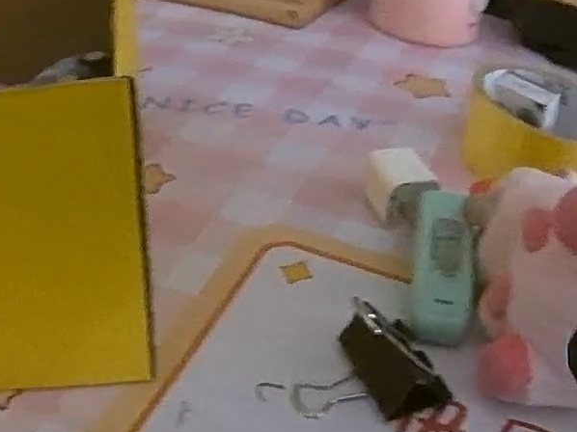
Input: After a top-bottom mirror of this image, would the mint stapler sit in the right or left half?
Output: Right
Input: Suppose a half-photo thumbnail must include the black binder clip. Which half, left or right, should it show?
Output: Right
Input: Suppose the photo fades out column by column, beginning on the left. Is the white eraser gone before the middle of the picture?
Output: No
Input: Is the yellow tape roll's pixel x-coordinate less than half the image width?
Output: No
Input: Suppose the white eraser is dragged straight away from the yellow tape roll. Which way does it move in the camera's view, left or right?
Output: Left
